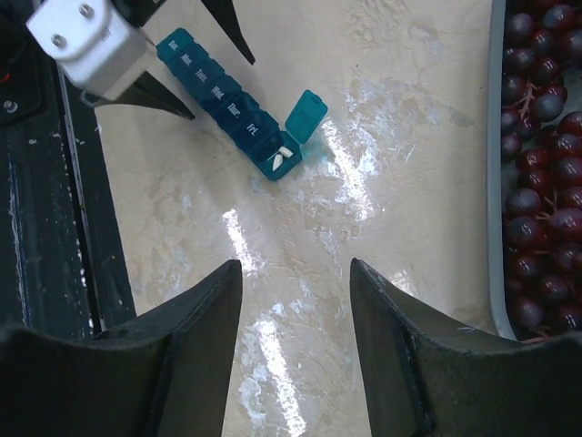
- Depth estimate for the containers at (227, 96), please.
[1] 2.8 inches
[2] 13.1 inches
[3] 4.7 inches
[4] 7.9 inches
- 2
- Depth to the spot at (272, 329), please.
[1] 18.7 inches
[2] 11.4 inches
- 2
- Need the farther of the spot at (62, 63) and the spot at (278, 311) from the camera.
[1] the spot at (62, 63)
[2] the spot at (278, 311)
- 2
- How far from the camera would you say the spot at (418, 374) is?
[1] 2.6 inches
[2] 5.0 inches
- 1
- Looking at this photo, would you say the spot at (509, 421) is nearer to the camera than the spot at (271, 371)?
[1] No
[2] Yes
- 2
- I want to know how far the spot at (392, 139) is from the camera.
[1] 6.6 inches
[2] 23.2 inches
[3] 12.4 inches
[4] 3.6 inches
- 3
- How far do you reckon the containers at (227, 96) is from the spot at (271, 371)?
[1] 9.6 inches
[2] 5.1 inches
- 1
